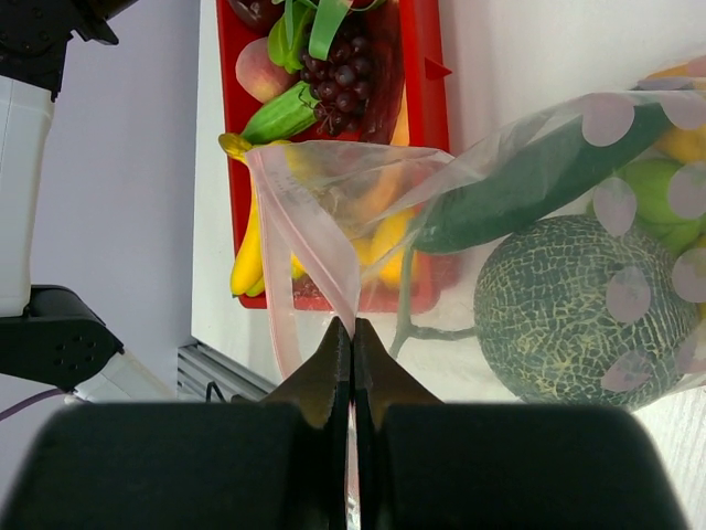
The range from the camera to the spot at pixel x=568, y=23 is 34 cm.
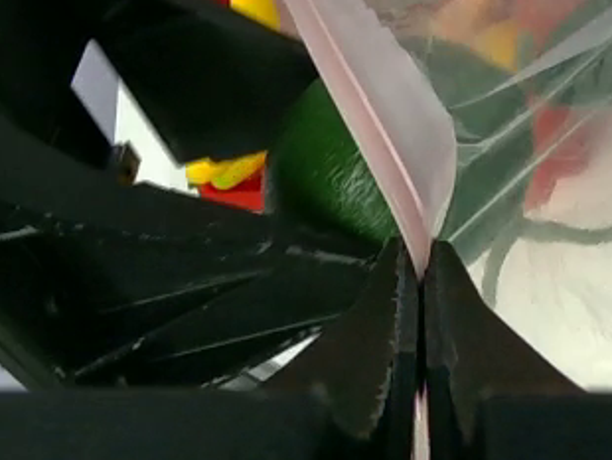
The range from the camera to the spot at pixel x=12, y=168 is 15 cm.
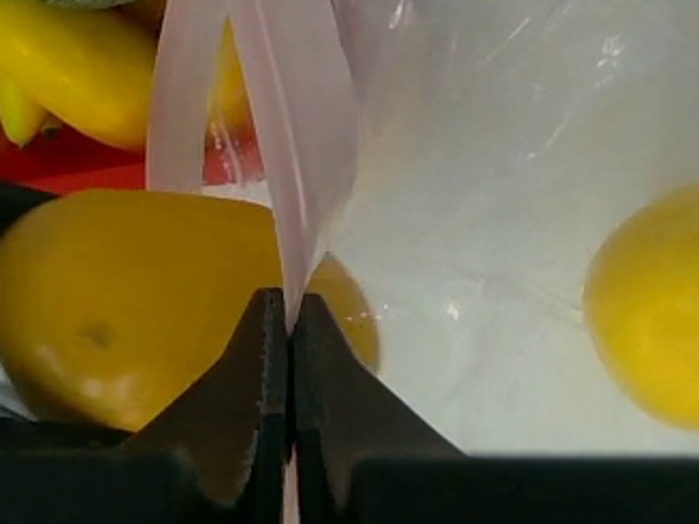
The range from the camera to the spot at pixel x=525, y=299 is 36 cm.
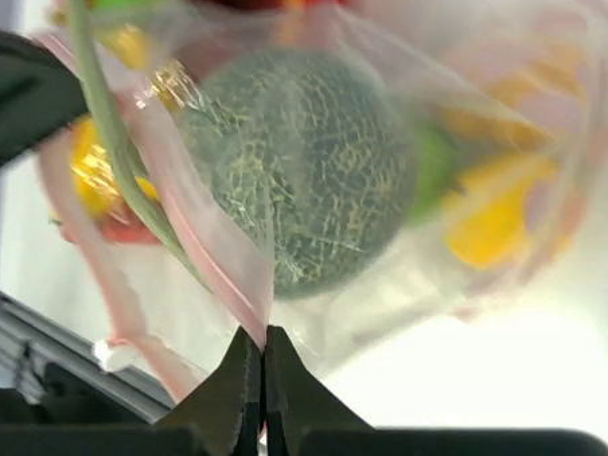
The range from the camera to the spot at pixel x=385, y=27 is 41 cm.
